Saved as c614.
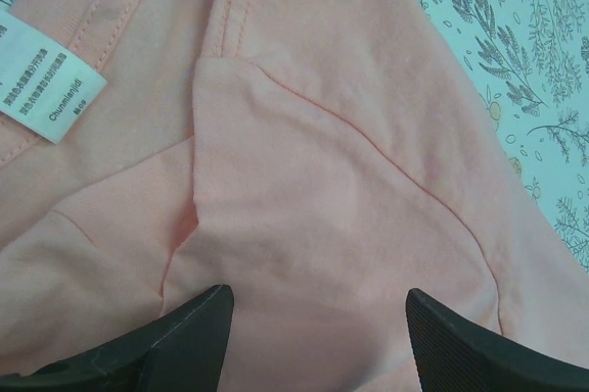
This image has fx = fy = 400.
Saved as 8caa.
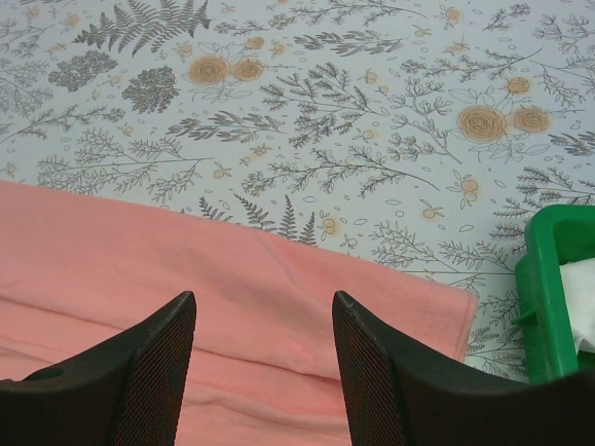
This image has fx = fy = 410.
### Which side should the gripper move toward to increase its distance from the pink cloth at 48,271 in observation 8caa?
right

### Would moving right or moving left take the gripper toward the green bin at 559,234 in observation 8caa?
right

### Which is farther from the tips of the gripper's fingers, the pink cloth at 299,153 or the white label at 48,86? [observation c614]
the white label

